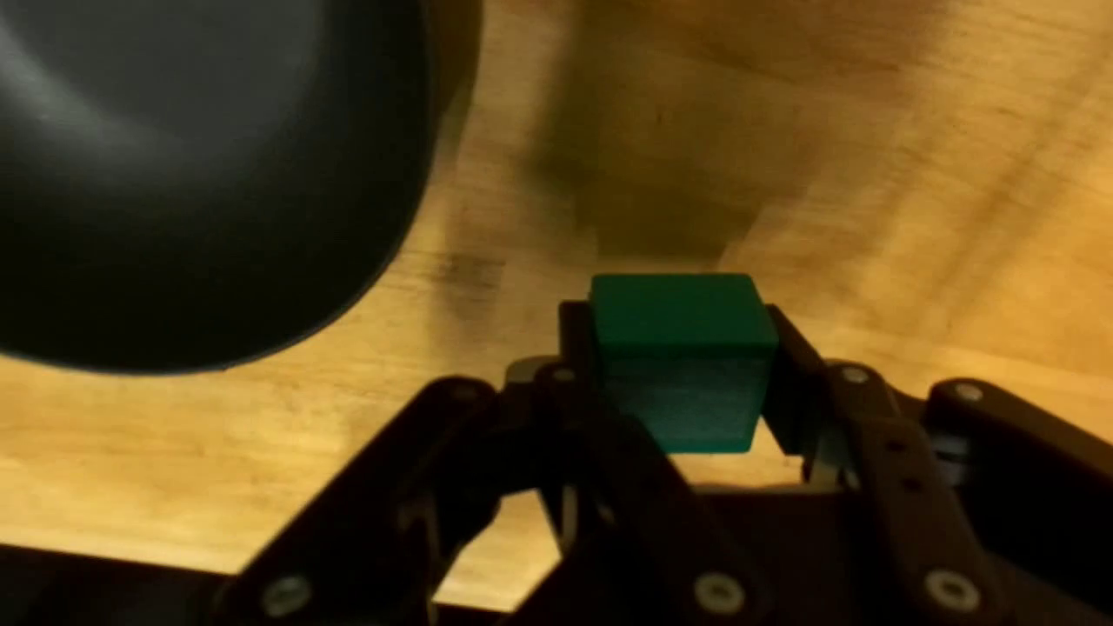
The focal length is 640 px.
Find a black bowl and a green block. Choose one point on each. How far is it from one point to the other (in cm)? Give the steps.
Black bowl: at (200, 235), depth ≈ 19.1 cm
Green block: at (683, 374), depth ≈ 14.5 cm
Offset across the image ≈ 14.1 cm
Depth offset = 19.1 - 14.5 = 4.6 cm
Distance = sqrt(offset across the image^2 + depth offset^2) = sqrt(14.1^2 + 4.6^2) = 14.8 cm
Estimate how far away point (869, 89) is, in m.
0.185
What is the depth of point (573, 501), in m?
0.102
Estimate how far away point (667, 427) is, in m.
0.154
